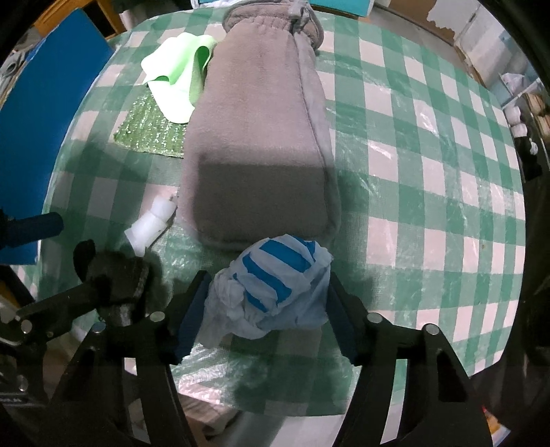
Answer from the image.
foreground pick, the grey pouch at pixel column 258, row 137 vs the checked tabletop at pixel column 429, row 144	The grey pouch.
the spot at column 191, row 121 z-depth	122 mm.
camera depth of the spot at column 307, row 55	120 mm.
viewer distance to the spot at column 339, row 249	141 mm.
